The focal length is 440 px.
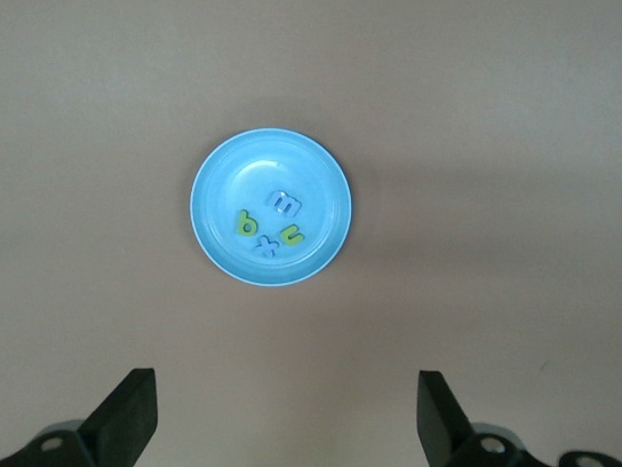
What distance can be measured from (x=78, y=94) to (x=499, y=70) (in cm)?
52.1

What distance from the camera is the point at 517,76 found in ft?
1.82

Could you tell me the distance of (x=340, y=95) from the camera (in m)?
0.55

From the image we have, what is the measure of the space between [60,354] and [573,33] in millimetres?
798

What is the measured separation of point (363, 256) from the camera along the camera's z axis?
1.969 feet

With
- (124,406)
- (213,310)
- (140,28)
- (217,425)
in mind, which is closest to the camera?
(124,406)

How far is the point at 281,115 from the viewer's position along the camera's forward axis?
21.70 inches

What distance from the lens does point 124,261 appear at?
1.926ft

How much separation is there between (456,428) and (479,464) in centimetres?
1.7

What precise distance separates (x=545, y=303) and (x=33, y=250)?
0.71 meters

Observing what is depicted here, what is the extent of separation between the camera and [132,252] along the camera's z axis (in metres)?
0.58

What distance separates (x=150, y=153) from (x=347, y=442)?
50.2 cm

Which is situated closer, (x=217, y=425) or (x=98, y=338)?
(x=98, y=338)

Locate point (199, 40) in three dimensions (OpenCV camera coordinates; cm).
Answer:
(-13.3, -23.1, 52.6)

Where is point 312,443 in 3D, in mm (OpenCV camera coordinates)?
(3, 316, 669)

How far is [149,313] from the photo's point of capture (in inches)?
23.85

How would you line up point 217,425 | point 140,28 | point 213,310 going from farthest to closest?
point 217,425 > point 213,310 > point 140,28

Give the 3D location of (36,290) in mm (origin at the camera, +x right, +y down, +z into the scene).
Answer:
(-366, 75, 590)

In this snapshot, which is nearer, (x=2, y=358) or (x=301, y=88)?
(x=301, y=88)

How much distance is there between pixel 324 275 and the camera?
0.60 m

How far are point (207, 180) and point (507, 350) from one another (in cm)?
48.9

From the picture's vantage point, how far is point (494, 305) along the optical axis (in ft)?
2.06

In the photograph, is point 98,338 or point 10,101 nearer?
point 10,101
